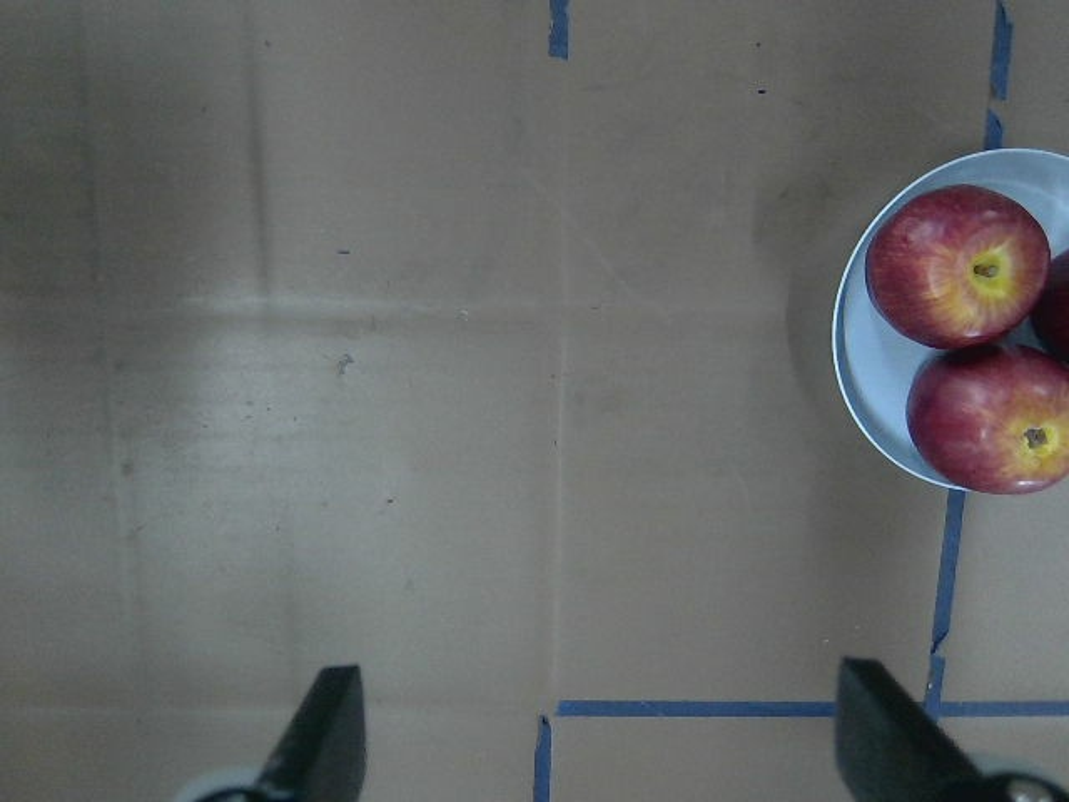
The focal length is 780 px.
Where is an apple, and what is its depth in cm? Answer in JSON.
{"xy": [959, 259], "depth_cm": 35.6}
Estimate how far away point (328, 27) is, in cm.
39.8
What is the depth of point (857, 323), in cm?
42.1
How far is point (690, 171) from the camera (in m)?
0.415
